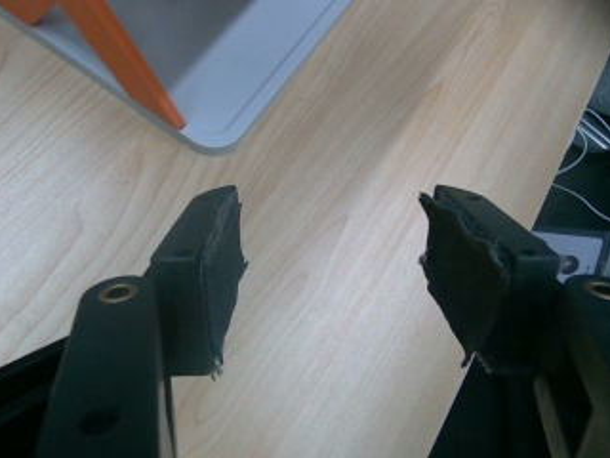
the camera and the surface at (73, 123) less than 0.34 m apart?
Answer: yes
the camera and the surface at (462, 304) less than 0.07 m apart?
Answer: no
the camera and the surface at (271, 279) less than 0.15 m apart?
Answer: no
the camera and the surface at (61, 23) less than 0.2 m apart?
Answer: no
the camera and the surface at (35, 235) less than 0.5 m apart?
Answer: yes
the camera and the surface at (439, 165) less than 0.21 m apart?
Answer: no
